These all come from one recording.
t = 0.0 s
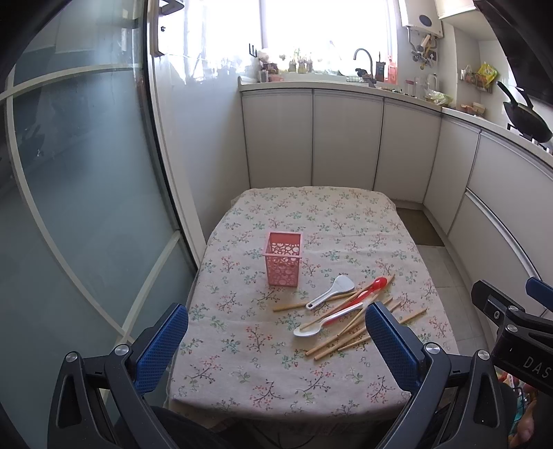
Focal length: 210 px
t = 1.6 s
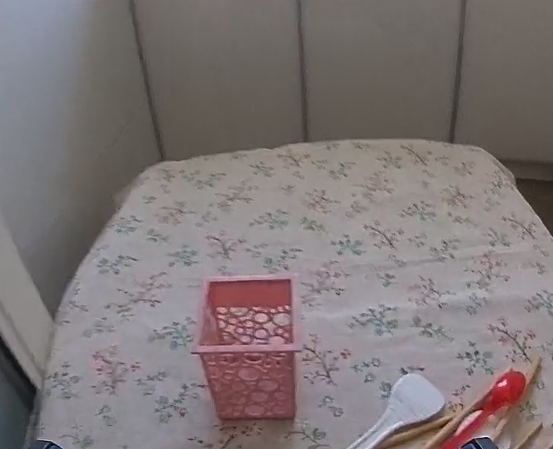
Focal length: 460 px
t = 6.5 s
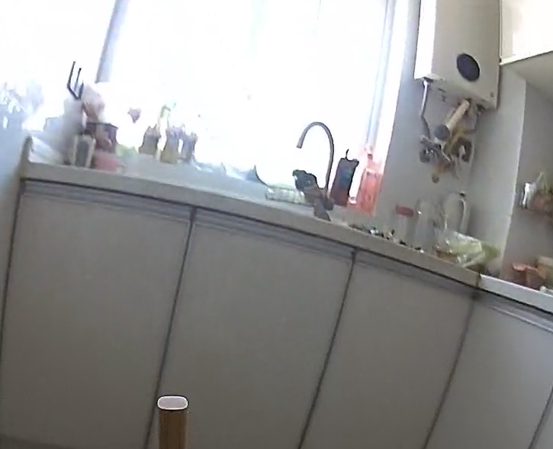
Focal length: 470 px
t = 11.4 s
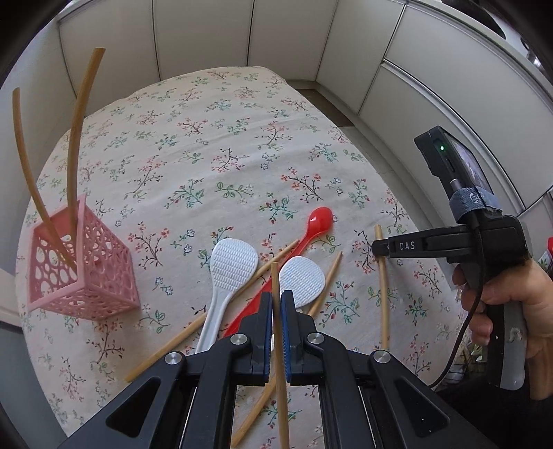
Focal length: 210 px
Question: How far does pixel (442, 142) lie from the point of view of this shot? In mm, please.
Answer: 107 mm

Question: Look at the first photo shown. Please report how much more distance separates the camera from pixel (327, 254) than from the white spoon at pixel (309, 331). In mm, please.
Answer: 167 mm

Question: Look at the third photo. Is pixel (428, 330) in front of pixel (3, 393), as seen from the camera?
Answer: No

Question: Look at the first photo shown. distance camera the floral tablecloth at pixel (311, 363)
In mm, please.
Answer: 343 mm

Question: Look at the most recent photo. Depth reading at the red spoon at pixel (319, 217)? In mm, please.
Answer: 243 mm

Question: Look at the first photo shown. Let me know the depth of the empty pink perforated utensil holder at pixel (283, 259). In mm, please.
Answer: 426 mm

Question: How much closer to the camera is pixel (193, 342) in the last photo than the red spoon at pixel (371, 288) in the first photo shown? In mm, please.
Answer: 267 mm

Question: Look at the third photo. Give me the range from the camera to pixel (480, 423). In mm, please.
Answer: 1078 mm

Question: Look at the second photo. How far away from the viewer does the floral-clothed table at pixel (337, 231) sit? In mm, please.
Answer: 596 mm

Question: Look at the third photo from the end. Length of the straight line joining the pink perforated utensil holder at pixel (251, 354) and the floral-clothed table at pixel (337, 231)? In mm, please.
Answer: 306 mm

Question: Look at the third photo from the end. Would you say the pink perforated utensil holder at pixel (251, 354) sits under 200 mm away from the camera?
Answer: No

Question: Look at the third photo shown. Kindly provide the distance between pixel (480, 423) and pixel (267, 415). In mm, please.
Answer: 575 mm

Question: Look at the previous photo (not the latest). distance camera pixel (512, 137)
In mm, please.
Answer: 1643 mm

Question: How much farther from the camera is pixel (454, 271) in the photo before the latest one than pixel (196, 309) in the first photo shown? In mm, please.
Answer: 799 mm

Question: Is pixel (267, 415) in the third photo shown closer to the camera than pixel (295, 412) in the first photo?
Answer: No

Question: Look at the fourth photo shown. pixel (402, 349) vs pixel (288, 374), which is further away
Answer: Pixel (402, 349)

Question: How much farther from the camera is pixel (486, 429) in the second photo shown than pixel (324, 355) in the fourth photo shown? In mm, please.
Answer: 275 mm

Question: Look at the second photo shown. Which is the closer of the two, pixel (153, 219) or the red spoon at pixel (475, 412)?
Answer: The red spoon at pixel (475, 412)

